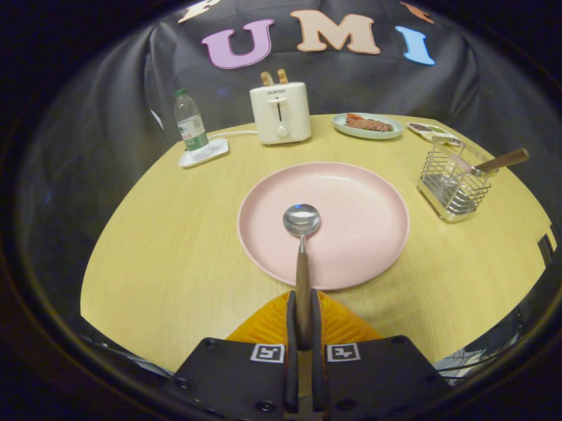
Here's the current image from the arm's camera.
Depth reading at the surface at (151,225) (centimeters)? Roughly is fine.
30 cm

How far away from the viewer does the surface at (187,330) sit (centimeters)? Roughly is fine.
15 cm

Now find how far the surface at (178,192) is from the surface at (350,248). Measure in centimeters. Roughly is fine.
36 cm

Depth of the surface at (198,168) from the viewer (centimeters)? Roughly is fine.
44 cm

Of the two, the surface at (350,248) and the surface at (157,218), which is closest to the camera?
The surface at (350,248)

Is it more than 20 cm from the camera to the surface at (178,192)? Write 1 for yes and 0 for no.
1

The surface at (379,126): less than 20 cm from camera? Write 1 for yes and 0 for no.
0

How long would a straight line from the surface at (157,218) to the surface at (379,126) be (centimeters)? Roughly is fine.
55 cm

